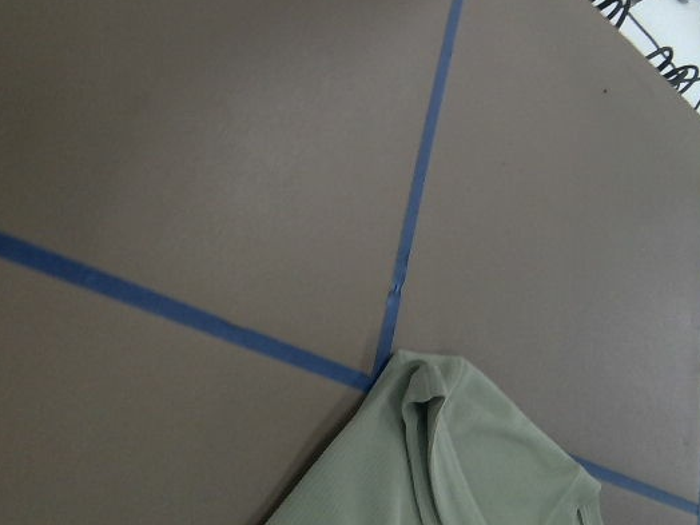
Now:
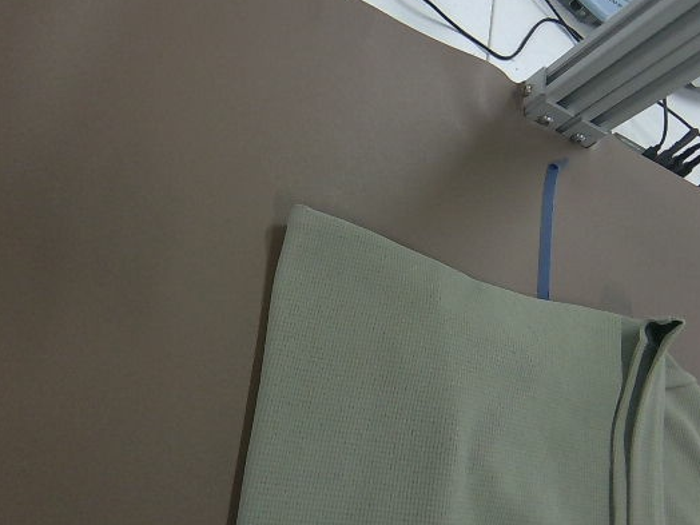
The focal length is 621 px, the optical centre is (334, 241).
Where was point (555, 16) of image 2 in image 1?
out of view
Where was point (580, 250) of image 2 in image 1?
[486, 27]
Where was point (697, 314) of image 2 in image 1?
[578, 116]
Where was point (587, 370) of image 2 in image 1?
[474, 129]
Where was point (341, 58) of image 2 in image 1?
out of view
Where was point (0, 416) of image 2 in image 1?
out of view
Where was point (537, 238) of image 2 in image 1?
[449, 3]
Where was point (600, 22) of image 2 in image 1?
out of view
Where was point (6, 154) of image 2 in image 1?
out of view
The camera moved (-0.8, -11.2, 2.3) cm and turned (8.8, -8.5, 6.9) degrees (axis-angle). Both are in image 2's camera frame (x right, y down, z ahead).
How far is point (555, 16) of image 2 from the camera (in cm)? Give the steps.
In image 1: out of view, so can't triangulate
Depth ≈ 71.8 cm
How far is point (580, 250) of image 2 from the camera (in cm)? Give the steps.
In image 1: (486, 27)
Lens distortion: small
With the camera's turn undone = (486, 27) rotated by (-8.8, 8.5, -6.9) degrees = (557, 100)
Parallax in y = 100 − 250 = -150 px
Pixels from centre = 100 − 241 = -141 px
Depth = (focal length × move down − pixels from centre × move ahead) / parallax = (621 × (-11.2) − (-141) × 2.3) / (-150) = (-6955.2 − (-324.3)) / (-150) = -6630.9 / (-150) = 44.2 cm
